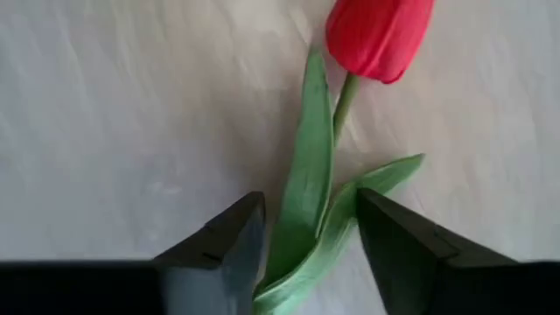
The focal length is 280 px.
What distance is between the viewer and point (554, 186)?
4.58 inches

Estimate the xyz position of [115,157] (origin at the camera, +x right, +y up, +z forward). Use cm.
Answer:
(-5.5, 0.0, 9.5)

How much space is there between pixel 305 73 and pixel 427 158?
58mm

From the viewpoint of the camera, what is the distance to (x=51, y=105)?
91 mm

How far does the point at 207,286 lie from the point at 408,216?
0.058 m

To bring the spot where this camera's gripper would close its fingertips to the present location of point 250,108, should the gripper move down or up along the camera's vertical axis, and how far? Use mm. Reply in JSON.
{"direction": "up", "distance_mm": 36}

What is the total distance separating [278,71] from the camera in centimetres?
9.8

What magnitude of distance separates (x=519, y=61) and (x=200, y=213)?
0.134 m

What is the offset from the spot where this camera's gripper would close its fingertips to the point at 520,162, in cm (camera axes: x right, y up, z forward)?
(8.7, 1.6, 0.4)

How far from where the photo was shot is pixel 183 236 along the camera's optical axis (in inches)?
3.96

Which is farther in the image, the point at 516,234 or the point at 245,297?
the point at 516,234

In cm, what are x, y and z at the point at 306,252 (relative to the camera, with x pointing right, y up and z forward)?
(0.9, -3.1, 9.3)

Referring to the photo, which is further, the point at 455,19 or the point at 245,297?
the point at 455,19

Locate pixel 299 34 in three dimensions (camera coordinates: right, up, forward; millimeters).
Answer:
(7, 43, 98)

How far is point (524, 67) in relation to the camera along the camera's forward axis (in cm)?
10.9

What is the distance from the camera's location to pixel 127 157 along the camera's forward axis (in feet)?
0.313

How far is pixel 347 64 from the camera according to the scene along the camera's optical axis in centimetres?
8.9

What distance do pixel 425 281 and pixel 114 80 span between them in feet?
0.349

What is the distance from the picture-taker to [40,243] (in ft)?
0.312

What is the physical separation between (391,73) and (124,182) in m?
0.096

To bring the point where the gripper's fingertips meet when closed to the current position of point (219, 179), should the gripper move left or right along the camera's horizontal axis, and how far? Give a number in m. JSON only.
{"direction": "left", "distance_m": 0.032}

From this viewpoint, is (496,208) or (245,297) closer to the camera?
(245,297)

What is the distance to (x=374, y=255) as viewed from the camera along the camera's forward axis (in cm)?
8.9

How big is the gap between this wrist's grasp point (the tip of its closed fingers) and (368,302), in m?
0.047
